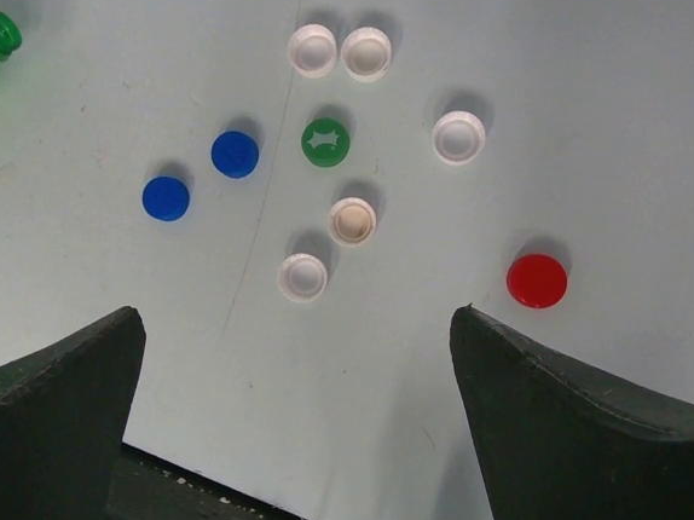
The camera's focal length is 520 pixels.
Printing this photo line by line beginning at the top, would the white bottle cap at pixel 312,41 start printing later than the green cap at pixel 325,137?
1) no
2) yes
-> 1)
A graduated filter darkens the photo progressively toward its bottom edge. Which of the white bottle cap at pixel 312,41 or the green cap at pixel 325,137 gets darkened more?
1) the green cap
2) the white bottle cap
-> 1)
